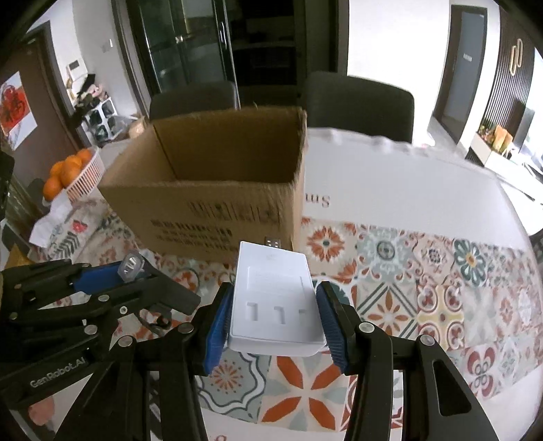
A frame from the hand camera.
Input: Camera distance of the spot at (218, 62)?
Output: About 114.0 centimetres
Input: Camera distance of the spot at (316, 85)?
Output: About 58.3 centimetres
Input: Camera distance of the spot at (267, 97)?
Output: About 251.5 centimetres
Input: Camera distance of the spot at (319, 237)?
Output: About 30.3 centimetres
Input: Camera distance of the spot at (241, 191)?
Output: About 15.9 centimetres
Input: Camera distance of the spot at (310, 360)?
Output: About 19.9 centimetres
